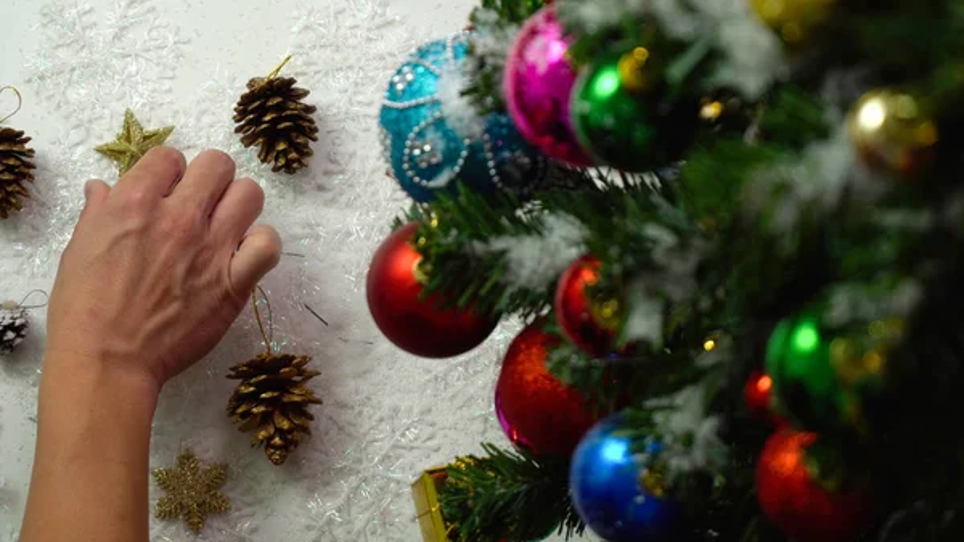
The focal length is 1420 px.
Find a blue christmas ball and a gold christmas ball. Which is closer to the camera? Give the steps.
Blue christmas ball: pixel (450, 131), depth ~ 63.8 cm
Gold christmas ball: pixel (892, 131), depth ~ 45.3 cm
Depths: 45.3 < 63.8
Answer: gold christmas ball
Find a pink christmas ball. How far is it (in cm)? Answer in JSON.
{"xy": [543, 89], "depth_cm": 57.6}
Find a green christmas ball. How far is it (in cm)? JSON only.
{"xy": [630, 113], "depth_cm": 54.4}
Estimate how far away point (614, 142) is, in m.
0.551
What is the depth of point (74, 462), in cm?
85.6
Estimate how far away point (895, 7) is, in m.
0.468
